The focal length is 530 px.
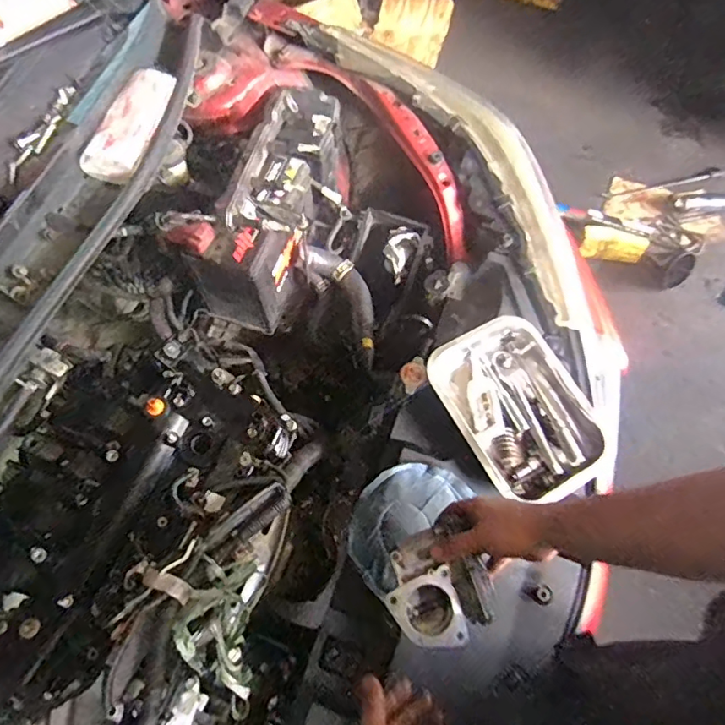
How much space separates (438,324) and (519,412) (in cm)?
19.6

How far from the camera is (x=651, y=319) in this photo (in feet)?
6.36

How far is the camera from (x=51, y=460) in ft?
2.62

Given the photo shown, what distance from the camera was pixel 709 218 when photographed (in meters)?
2.04

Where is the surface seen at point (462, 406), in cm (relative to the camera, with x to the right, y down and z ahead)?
(14.8, 6.4, 78.1)

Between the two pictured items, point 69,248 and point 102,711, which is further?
point 69,248

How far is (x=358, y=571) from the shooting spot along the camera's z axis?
0.69m

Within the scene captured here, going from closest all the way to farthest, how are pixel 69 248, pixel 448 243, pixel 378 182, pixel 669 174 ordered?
1. pixel 69 248
2. pixel 448 243
3. pixel 378 182
4. pixel 669 174

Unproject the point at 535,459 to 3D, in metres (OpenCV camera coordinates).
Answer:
(0.243, 0.136, 0.745)

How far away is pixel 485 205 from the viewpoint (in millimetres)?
908

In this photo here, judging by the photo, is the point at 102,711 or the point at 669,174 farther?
the point at 669,174

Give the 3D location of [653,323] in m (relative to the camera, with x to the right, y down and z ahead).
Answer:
(1.060, -0.143, 1.933)

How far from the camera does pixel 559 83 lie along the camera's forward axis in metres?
2.48

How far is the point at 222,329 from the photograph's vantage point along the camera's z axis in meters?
1.10

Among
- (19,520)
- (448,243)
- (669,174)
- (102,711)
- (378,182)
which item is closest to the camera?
(102,711)

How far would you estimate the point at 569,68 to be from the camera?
246.3cm

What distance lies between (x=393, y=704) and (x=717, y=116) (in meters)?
2.66

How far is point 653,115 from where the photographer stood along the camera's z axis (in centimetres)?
235.5

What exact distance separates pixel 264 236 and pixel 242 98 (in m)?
0.32

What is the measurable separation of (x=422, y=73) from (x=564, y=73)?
1.91 m

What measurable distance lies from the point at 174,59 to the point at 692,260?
6.213ft

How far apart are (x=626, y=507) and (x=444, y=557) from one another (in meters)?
0.20

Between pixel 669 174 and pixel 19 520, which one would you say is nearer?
pixel 19 520
